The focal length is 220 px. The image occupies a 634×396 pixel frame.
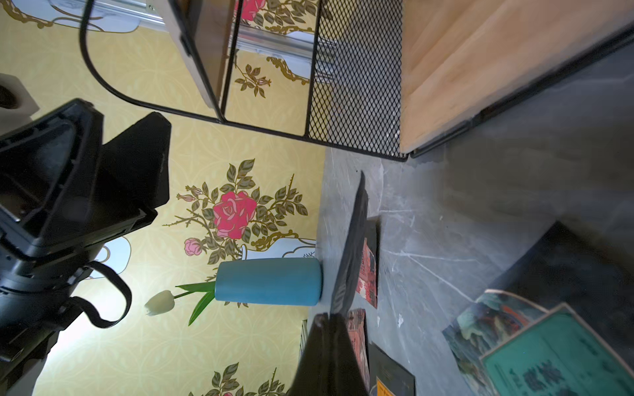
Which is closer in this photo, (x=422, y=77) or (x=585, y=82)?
(x=585, y=82)

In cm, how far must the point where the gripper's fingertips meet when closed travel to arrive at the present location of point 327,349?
2.4

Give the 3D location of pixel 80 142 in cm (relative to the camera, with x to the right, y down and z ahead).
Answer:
(-15.2, -3.3, 13.9)

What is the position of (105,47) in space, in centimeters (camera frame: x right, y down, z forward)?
(-52.1, -33.6, 53.1)

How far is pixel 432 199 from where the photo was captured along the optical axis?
0.166 meters

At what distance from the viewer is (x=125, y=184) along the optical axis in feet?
0.597

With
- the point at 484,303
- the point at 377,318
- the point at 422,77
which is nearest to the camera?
the point at 484,303

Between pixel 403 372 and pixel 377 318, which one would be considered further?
pixel 377 318

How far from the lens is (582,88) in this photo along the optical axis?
0.088 meters

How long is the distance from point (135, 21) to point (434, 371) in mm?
826

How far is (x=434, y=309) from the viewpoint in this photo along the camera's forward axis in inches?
6.07

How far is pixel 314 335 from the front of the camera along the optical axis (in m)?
0.079

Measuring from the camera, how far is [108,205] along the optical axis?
166 mm

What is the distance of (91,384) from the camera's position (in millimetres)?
574

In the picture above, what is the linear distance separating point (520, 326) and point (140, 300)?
77.4 centimetres

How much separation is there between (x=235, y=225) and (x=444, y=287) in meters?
0.579

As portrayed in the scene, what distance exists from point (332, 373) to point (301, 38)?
67.9 cm

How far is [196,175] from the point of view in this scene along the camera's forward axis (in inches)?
23.42

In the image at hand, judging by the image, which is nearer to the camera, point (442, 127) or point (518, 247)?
point (518, 247)

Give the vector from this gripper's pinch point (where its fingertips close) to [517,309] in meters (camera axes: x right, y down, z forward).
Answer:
(0.090, -0.002, 0.009)

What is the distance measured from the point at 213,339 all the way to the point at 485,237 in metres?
0.737

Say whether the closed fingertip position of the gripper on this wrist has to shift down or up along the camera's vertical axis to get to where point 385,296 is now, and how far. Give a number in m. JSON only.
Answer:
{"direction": "down", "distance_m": 0.038}

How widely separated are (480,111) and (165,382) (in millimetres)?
884

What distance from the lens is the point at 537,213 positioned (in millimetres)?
100

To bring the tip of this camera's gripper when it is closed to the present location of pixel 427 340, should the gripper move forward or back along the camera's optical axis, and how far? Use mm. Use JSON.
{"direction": "forward", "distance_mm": 62}

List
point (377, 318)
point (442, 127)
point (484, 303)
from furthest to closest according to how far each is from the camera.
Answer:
point (377, 318) → point (442, 127) → point (484, 303)

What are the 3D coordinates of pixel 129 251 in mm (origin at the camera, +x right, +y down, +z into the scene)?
(-500, 127, 572)
